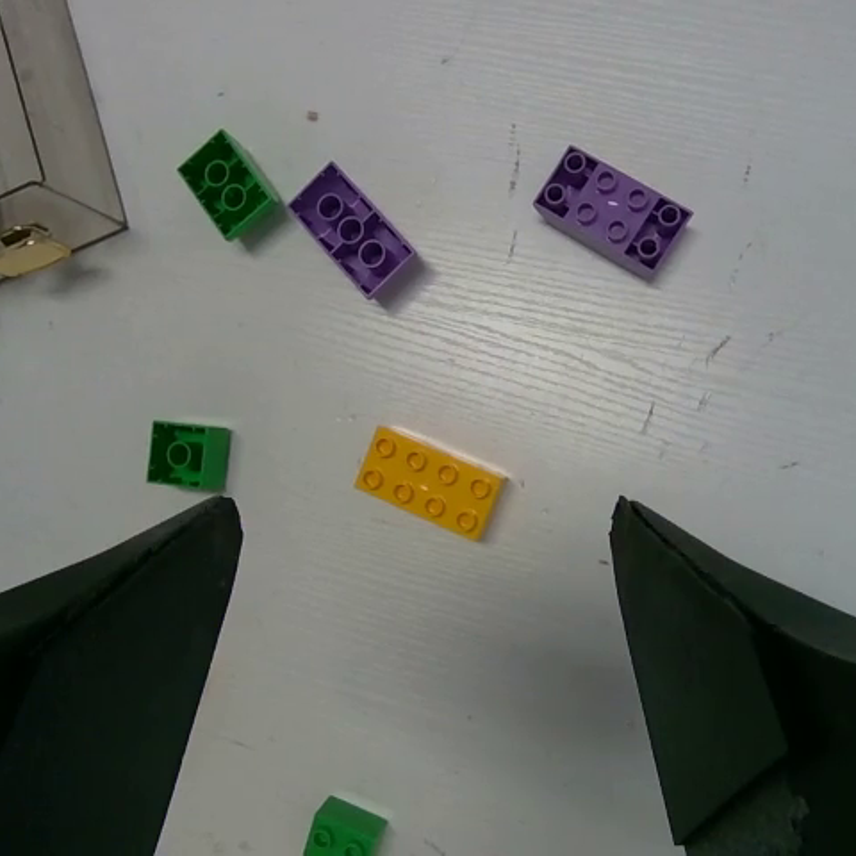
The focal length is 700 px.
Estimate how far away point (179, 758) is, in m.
0.117
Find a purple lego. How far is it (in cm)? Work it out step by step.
Position in the image: (589, 200)
Edge pixels: (549, 178), (672, 247)
Size in the image = √((672 - 549)² + (247 - 178)²) = 141 px
Actual size ≈ 6.4 cm
Distance from the camera = focal length × actual size / size in the image = 700 × 6.4 / 141 = 31.8 cm
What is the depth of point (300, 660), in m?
0.351
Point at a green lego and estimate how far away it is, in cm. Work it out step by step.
Position in the image: (229, 186)
Edge pixels: (200, 204), (253, 166)
Size in the image = √((253 - 200)² + (204 - 166)²) = 65 px
Actual size ≈ 3.3 cm
Distance from the camera = focal length × actual size / size in the image = 700 × 3.3 / 65 = 35.5 cm
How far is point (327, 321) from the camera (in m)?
0.354
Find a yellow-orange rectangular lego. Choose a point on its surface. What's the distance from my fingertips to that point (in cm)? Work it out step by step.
Where the fingertips would meet: at (423, 516), depth ≈ 14.9 cm
Yellow-orange rectangular lego: at (407, 473), depth ≈ 32.3 cm
Forward = object depth - fingertip depth = 32.3 - 14.9 = 17.4 cm
Right of the fingertips ≈ -1.5 cm
Down from the fingertips ≈ -0.1 cm
Straight-line distance = √(forward² + right² + down²) = √(17.4² + (-1.5)² + (-0.1)²) = 17.5 cm
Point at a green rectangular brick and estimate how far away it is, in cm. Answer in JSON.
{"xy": [343, 830], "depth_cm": 32.5}
